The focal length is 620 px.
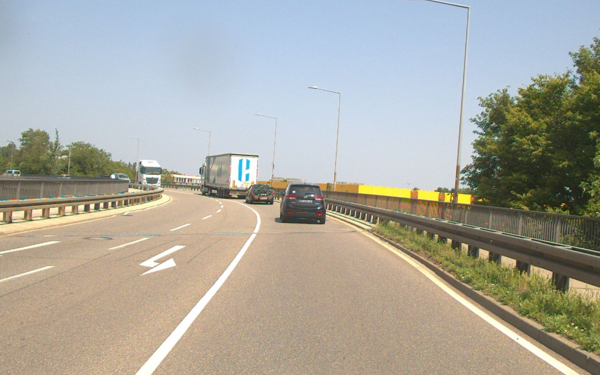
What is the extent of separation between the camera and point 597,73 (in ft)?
65.2

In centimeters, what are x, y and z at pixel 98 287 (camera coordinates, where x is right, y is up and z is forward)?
(-294, -138, 916)

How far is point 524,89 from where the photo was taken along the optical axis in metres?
23.3

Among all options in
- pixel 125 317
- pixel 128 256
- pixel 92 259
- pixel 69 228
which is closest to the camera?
pixel 125 317

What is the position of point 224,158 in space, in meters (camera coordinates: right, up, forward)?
(-7.10, 2.60, 58.94)

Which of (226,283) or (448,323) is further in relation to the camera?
(226,283)

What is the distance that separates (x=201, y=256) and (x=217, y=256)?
33 cm

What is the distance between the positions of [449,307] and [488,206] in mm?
15479

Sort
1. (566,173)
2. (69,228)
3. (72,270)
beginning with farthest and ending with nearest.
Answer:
(566,173)
(69,228)
(72,270)

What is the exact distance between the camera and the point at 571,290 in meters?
7.73

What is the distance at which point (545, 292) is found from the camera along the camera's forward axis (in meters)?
7.88

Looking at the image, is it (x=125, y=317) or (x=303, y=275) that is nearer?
(x=125, y=317)

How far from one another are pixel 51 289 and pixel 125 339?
3151 millimetres

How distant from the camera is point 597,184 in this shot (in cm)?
1426

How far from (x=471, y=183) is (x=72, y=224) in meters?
16.0

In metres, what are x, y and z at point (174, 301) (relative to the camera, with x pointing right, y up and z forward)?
(-1.65, -1.43, 8.25)

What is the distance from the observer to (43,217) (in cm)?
2113

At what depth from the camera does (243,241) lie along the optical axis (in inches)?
666

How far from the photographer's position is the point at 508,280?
884 cm

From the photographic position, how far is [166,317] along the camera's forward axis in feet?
23.8

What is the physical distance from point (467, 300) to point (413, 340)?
99.5 inches

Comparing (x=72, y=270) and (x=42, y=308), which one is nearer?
(x=42, y=308)

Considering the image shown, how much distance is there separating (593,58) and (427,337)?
754 inches
